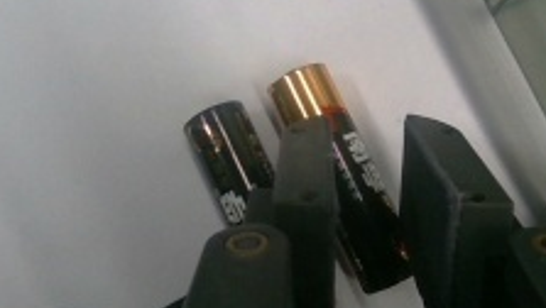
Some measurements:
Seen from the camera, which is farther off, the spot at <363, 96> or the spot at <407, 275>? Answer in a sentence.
The spot at <363, 96> is further.
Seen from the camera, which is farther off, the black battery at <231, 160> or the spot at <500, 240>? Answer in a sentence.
The black battery at <231, 160> is further.
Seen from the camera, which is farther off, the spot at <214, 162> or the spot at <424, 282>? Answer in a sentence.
The spot at <214, 162> is further.
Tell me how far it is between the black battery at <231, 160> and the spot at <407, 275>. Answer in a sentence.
They're about 42 mm apart.
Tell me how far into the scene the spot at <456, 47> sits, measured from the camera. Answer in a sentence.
It's 123 mm away.
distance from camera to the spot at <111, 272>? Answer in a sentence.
It's 125 mm away.
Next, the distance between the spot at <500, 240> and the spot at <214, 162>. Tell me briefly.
Just about 61 mm.
